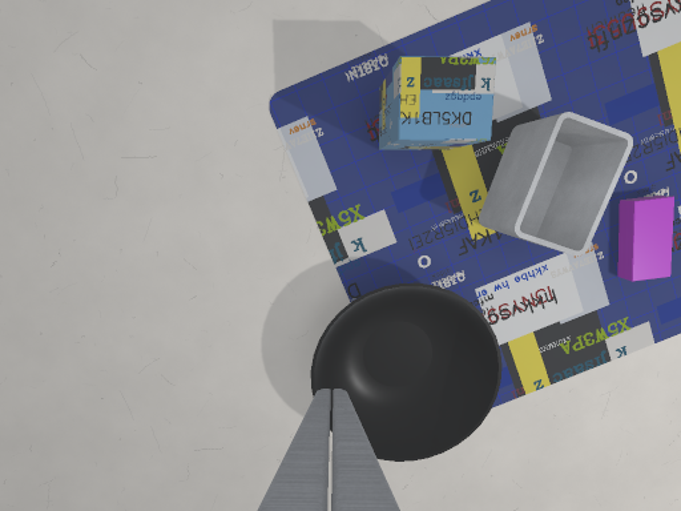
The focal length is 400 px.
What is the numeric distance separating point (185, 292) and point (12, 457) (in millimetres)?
251

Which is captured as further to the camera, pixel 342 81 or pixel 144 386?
pixel 144 386

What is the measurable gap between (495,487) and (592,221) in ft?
1.015

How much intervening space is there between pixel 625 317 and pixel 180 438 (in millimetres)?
471

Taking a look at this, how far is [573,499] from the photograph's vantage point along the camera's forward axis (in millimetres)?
447

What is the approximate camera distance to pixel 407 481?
43.2 centimetres

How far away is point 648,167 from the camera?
0.379m

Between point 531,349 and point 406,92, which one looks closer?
point 406,92

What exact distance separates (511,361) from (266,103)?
1.137ft

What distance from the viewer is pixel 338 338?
377 mm

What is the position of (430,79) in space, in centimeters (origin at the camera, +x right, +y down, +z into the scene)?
(6.0, -11.7, 26.5)

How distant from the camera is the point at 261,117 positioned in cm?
35.5

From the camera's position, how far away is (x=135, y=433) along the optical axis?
0.406 m

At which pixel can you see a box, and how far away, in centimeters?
(436, 103), 26.8 centimeters

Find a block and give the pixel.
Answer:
(645, 237)

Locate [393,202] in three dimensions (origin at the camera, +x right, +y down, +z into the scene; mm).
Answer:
(49, -49, 374)

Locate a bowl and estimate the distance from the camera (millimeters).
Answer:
(411,367), 402 millimeters

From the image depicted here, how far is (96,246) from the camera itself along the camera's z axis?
0.369 m

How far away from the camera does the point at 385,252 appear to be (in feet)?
1.254

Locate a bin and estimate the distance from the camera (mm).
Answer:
(561, 184), 369 mm

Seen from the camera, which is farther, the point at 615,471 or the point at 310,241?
the point at 615,471
